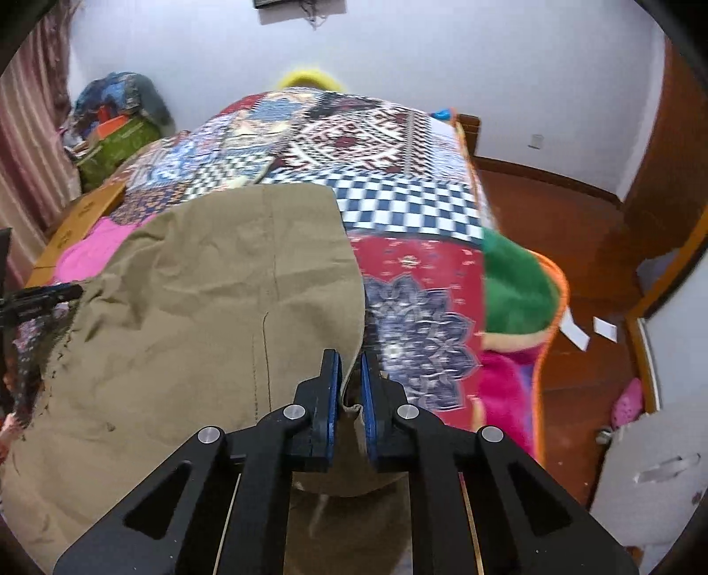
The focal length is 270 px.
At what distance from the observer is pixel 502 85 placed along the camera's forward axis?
897mm

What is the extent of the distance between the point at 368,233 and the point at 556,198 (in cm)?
156.9

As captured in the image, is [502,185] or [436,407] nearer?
[436,407]

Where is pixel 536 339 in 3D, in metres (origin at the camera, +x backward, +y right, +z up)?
(-0.211, 0.178, -0.044)

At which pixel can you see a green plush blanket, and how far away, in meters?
(517,283), 0.208 meters

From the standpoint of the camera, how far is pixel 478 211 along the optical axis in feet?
0.842

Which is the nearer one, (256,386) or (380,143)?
(256,386)

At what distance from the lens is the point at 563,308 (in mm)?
209

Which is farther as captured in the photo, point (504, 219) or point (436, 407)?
point (504, 219)

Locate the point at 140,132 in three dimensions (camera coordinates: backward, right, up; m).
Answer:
(-1.058, -1.225, 0.950)

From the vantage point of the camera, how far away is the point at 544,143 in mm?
1086

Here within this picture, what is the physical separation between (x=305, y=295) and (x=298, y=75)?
138.2cm

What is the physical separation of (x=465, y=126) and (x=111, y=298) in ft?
2.824

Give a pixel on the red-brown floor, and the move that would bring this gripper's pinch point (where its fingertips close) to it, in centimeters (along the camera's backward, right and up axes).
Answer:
(570, 248), offset (-81.1, 103.1, 24.3)

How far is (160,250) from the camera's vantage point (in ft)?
0.726

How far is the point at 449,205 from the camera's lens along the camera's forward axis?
0.255 m

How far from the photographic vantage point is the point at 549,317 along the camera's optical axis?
8.09 inches

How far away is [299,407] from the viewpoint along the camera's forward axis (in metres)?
0.079

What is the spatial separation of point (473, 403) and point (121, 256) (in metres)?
0.358
